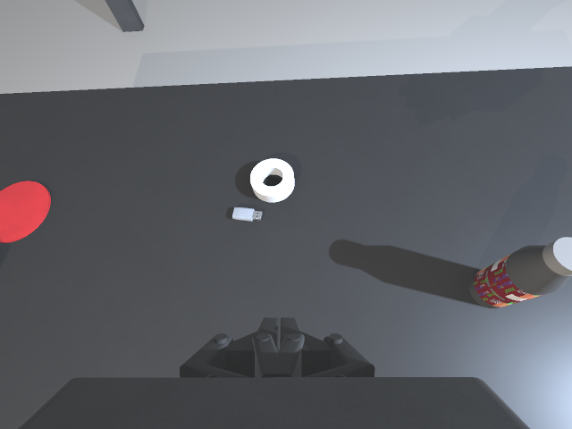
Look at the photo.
(1) What's the depth to the coaster at (x=22, y=209)?
A. 47.3 cm B. 170.8 cm C. 72.6 cm D. 111.3 cm
Solution: A.
(2) what is distance of the spot at pixel (x=124, y=315) to the camera
A. 77.3 cm B. 39.7 cm
Solution: B.
(3) Is the bottle at (x=524, y=274) further away from the camera than the spot at pixel (x=489, y=312)?
A. Yes B. No
Solution: B.
(4) Give the depth of the plug at (x=246, y=214) relative to the camera.
A. 43.5 cm B. 65.7 cm C. 19.1 cm D. 28.9 cm
Solution: A.
(5) Can you tell how far the spot at pixel (x=500, y=334) is from the camera?
A. 128.3 cm B. 54.5 cm C. 35.5 cm D. 83.6 cm
Solution: C.
(6) Please identify which of the spot at pixel (x=503, y=217) and the spot at pixel (x=422, y=4) is nearest the camera.
A. the spot at pixel (x=503, y=217) B. the spot at pixel (x=422, y=4)
Solution: A.
(7) Estimate depth: the spot at pixel (x=155, y=348).
A. 37.7 cm B. 63.2 cm
Solution: A.
(8) Please give distance of the bottle at (x=524, y=274) from the plug at (x=246, y=214).
A. 31.7 cm B. 15.6 cm C. 7.7 cm D. 3.8 cm
Solution: A.
